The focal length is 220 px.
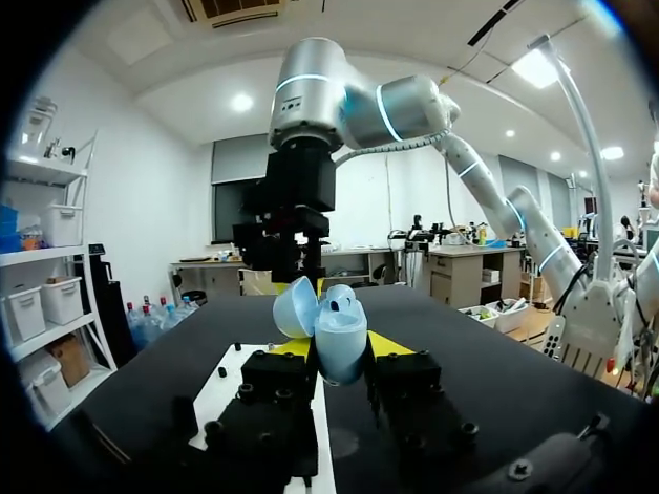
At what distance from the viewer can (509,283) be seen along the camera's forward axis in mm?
1666

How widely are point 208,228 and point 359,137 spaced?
10.612 feet

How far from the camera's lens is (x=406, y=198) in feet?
9.758

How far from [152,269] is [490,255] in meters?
3.618

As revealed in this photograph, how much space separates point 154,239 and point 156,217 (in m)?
0.257

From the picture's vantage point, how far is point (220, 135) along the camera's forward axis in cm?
265.8

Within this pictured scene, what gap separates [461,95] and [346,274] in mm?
2553

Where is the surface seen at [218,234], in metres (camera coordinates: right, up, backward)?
(-1.663, 0.192, -3.025)

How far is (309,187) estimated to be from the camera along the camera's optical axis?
0.219m

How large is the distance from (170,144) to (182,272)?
1797 mm

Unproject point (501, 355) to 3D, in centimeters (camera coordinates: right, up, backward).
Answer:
(25.9, -16.5, -23.0)

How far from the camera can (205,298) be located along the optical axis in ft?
6.943

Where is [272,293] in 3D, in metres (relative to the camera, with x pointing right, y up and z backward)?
(-0.464, -0.371, -1.719)

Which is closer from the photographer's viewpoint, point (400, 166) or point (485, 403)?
point (485, 403)

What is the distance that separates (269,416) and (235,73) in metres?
2.339

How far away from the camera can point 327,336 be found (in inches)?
3.32

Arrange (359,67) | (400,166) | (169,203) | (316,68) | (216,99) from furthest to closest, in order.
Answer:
(400,166)
(169,203)
(216,99)
(359,67)
(316,68)

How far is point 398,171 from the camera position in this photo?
297.7cm

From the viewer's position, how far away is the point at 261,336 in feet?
1.299

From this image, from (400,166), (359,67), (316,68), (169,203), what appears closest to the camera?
(316,68)

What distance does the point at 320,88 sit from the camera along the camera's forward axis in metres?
0.211

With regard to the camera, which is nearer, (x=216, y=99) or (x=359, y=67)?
(x=359, y=67)

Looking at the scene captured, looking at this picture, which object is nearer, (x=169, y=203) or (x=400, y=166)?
(x=169, y=203)
